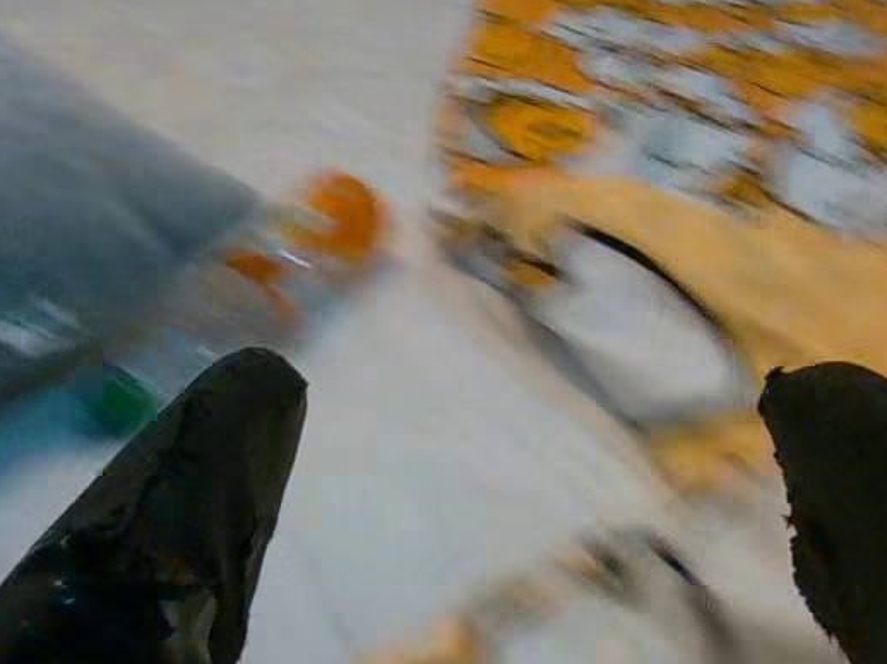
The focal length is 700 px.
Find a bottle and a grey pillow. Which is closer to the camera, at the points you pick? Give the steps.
Bottle: at (305, 249), depth: about 32.9 cm
Grey pillow: at (72, 211), depth: about 25.8 cm
Compare the depths: 25.8 < 32.9
Closer: grey pillow
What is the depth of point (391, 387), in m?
0.340
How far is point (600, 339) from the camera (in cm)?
32.7
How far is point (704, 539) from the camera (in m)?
0.257
